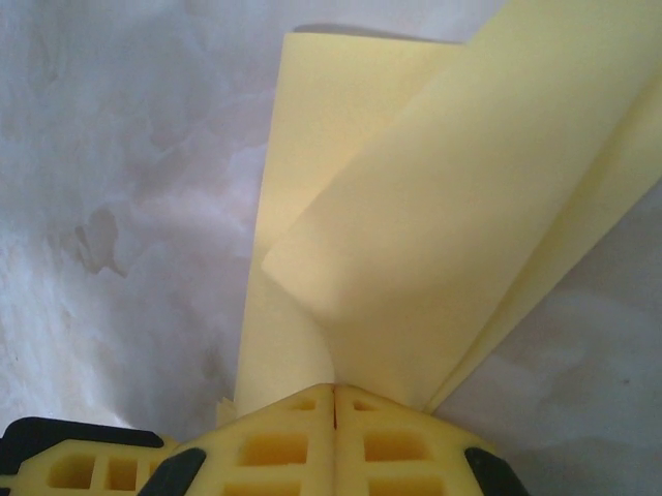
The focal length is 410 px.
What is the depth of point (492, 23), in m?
0.066
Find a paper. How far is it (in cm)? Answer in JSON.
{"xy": [468, 178], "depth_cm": 7.1}
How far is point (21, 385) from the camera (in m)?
0.257
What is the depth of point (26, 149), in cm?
20.5
